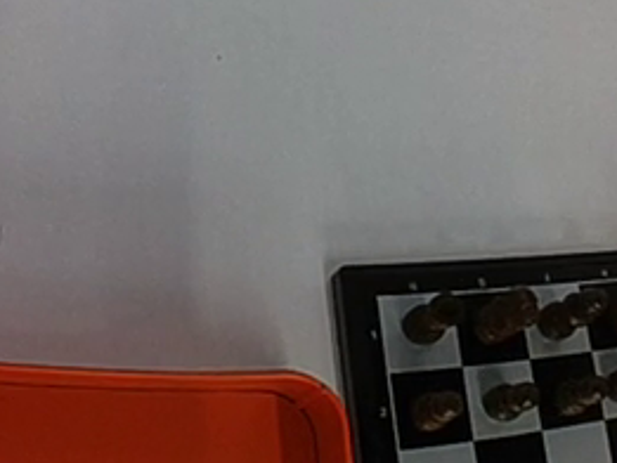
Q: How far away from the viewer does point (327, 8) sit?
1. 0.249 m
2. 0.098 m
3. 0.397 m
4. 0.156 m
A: 3. 0.397 m
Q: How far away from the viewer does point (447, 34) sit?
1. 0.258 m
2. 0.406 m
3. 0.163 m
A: 2. 0.406 m
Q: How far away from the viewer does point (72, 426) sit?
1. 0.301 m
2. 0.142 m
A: 1. 0.301 m
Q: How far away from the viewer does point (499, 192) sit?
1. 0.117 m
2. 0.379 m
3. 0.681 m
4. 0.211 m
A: 2. 0.379 m
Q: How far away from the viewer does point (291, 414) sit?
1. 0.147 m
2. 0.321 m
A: 2. 0.321 m
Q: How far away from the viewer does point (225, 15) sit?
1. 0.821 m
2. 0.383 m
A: 2. 0.383 m
